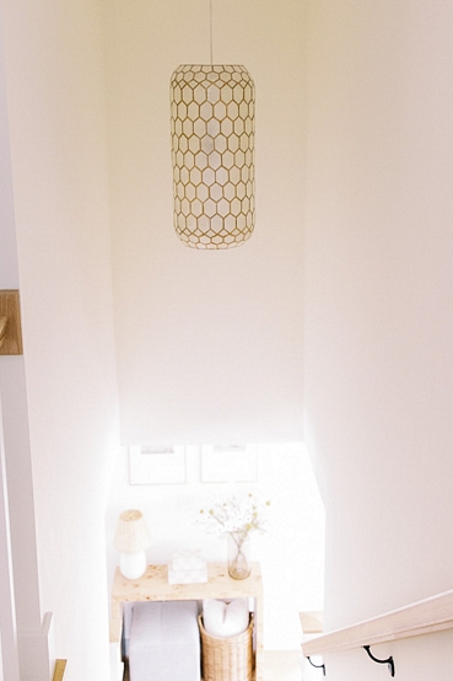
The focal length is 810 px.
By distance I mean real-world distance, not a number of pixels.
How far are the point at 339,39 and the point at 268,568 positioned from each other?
450 cm

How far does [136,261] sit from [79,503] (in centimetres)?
145

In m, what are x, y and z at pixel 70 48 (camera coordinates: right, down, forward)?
(-0.54, -1.02, 2.74)

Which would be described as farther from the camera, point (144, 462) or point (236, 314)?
point (144, 462)

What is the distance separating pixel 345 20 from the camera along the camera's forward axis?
2.81m

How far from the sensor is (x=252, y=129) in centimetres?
335

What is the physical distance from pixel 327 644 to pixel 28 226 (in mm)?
1793

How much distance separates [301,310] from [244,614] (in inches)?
119

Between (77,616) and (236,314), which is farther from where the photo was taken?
(236,314)

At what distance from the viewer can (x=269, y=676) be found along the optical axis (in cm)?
629

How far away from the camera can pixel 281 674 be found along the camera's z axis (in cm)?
632

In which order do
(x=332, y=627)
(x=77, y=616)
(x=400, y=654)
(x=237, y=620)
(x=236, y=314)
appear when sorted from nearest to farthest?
(x=400, y=654)
(x=77, y=616)
(x=332, y=627)
(x=236, y=314)
(x=237, y=620)

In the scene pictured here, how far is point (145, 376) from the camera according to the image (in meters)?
4.32

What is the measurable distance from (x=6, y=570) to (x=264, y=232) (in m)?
2.44

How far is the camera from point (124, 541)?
603 centimetres

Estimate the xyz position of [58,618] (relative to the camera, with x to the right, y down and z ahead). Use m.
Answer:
(-0.49, 0.81, 2.47)

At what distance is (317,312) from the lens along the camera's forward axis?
375 cm

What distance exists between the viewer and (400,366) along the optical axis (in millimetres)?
2166

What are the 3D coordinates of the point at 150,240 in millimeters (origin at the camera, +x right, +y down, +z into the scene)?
(-383, -505, 4042)

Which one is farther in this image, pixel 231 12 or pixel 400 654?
pixel 231 12

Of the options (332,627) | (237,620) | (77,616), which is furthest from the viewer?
(237,620)

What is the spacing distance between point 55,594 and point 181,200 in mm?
1643

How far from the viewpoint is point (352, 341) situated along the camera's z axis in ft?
9.49
